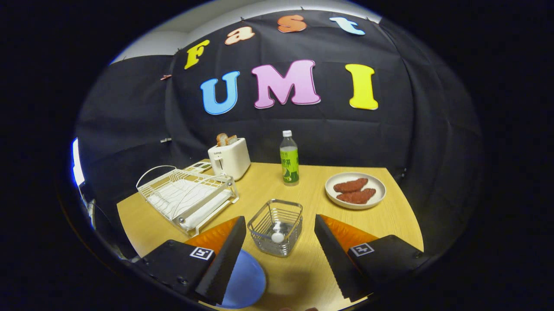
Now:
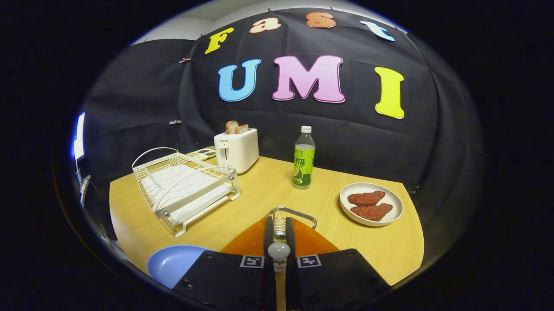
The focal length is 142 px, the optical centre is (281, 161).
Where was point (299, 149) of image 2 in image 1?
[283, 151]
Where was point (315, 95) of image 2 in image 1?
[293, 99]
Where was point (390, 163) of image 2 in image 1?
[372, 152]
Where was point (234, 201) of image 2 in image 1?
[235, 204]
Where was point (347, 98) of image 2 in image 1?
[323, 98]
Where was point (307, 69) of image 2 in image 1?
[283, 76]
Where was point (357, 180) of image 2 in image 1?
[341, 171]
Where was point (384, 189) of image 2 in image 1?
[366, 176]
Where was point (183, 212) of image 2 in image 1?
[193, 219]
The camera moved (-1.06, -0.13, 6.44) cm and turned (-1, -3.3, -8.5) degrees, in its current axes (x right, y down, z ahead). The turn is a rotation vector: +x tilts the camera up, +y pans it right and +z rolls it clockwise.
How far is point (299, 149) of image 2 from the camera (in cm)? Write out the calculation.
In image 1: (283, 151)
Lens distortion: small
Corrected for the turn = (283, 151) rotated by (1, 3.3, 8.5) degrees = (293, 149)
Disparity in x = 293 − 299 = -6 px, too small to triangulate
Estimated depth ≈ 40.0 cm
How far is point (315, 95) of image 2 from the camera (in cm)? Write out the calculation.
In image 1: (293, 99)
Lens distortion: too large to triangulate
Estimated depth ≈ 56.3 cm
